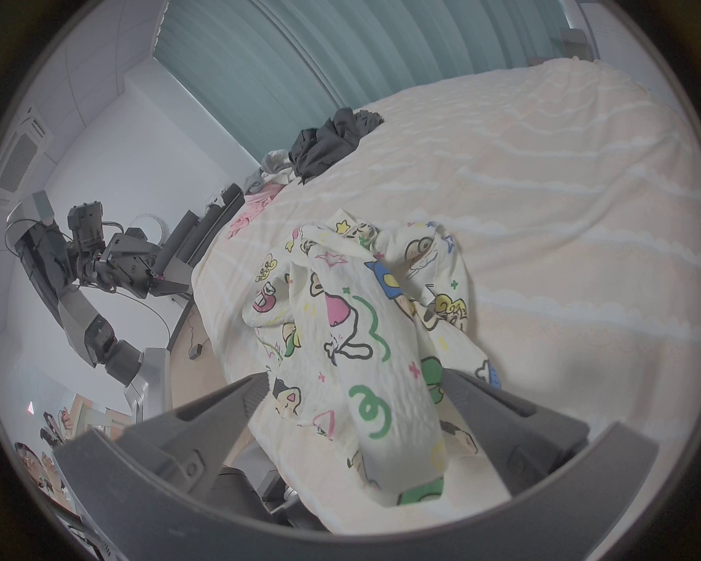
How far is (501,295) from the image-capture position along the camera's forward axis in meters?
0.12

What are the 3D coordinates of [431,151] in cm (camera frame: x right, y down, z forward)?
(13.9, -22.2, 26.9)

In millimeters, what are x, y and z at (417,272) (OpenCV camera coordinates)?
(60, -7, 161)

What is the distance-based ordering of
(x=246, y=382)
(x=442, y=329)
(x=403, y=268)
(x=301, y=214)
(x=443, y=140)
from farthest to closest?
1. (x=301, y=214)
2. (x=443, y=140)
3. (x=403, y=268)
4. (x=442, y=329)
5. (x=246, y=382)

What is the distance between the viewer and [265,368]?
21.3 centimetres

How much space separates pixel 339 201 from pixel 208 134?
2.72 m

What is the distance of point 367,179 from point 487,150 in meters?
0.21

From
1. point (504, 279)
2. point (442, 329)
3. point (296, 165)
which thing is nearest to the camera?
point (442, 329)

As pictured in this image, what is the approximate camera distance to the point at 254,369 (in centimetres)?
22.6

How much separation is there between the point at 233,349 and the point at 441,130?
565mm

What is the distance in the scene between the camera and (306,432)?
0.15m

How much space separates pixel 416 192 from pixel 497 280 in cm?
16.3

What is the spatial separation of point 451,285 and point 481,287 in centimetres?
2.6

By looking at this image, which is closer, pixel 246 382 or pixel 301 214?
pixel 246 382

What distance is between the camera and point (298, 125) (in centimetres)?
151.1

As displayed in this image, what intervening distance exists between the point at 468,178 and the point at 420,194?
6.6cm

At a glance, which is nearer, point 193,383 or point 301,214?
point 301,214

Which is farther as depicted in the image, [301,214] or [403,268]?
[301,214]

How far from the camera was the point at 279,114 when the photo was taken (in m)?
1.43

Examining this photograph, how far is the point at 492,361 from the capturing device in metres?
0.10

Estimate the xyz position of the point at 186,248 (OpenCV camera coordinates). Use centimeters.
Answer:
(-196.6, -39.1, 181.7)

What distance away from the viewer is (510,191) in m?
0.15

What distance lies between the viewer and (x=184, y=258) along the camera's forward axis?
5.988 feet
